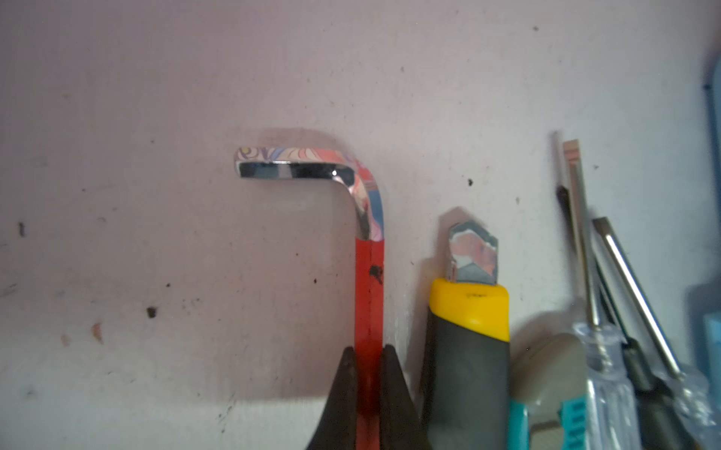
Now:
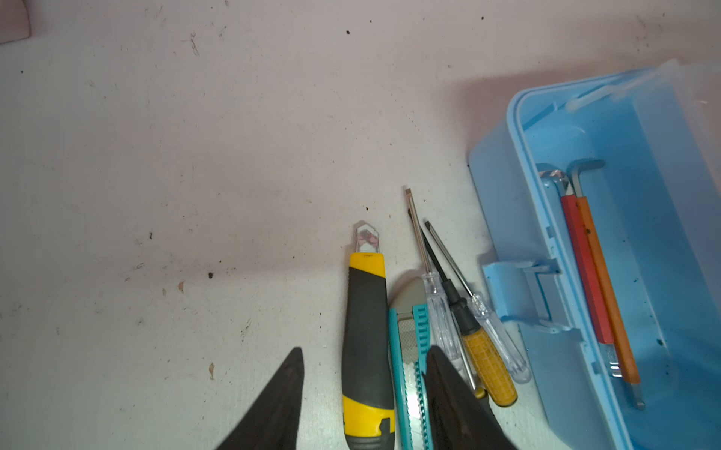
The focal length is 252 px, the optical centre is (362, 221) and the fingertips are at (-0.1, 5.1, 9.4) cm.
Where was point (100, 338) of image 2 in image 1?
out of view
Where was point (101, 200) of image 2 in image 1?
out of view
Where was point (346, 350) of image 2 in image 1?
out of view
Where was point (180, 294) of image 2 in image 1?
[96, 345]
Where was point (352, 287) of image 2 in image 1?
[439, 356]
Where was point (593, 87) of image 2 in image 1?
out of view
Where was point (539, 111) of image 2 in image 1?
out of view
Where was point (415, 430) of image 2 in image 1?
out of view
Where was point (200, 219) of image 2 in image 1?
[119, 197]
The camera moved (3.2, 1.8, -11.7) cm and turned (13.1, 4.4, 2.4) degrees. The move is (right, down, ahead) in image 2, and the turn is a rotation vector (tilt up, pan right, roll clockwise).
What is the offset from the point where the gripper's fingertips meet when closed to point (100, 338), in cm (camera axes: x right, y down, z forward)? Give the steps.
Match in image 1: out of view, so can't triangulate
Depth: about 18.4 cm
Right of the camera: about -19.2 cm
Down from the camera: about 8.1 cm
Offset = (right, down, depth) - fingertips = (-19.2, 8.1, 18.4) - (-0.1, 5.1, 9.4) = (-19.1, 3.0, 9.0) cm
If I closed now, would that point be between the fingertips? no
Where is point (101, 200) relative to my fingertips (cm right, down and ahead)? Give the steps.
Match in image 1: out of view, so can't triangulate
Depth: about 19.9 cm
Right of the camera: about -20.7 cm
Down from the camera: about -1.5 cm
Offset = (right, down, depth) - fingertips = (-20.7, -1.5, 19.9) - (-0.1, 5.1, 9.4) = (-20.6, -6.6, 10.5) cm
If I closed now, would that point be between the fingertips? no
